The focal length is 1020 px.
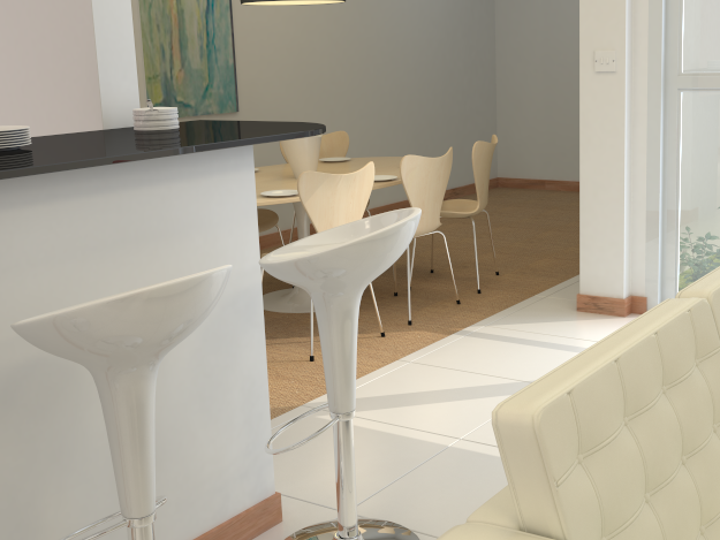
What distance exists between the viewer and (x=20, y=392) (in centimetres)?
244

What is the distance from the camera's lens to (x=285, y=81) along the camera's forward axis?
7.71 m

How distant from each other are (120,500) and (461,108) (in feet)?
25.9

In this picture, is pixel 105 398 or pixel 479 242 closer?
pixel 105 398

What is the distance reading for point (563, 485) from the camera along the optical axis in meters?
1.48

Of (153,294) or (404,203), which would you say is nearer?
(153,294)

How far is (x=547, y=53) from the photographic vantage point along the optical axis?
984 centimetres

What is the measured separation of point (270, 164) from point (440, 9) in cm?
269

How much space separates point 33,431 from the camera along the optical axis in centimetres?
248

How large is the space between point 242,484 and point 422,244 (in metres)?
4.66

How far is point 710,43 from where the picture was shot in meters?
4.95

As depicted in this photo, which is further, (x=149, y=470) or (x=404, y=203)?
(x=404, y=203)

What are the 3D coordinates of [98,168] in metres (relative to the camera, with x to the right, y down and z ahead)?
(-0.64, -0.25, 2.55)

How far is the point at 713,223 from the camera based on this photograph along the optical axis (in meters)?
5.12

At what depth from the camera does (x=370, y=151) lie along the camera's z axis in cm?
865

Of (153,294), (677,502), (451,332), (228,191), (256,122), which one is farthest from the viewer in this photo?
(451,332)

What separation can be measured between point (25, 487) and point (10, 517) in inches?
2.9

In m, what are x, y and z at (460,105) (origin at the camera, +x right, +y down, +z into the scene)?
(0.96, -1.59, 9.74)

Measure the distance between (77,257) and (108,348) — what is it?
557 mm

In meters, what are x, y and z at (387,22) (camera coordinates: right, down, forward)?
(0.24, -2.12, 8.68)

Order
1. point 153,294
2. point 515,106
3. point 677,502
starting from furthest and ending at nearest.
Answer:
point 515,106
point 153,294
point 677,502

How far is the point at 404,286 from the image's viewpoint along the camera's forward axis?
6.31 m

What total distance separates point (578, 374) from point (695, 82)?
3.84 m
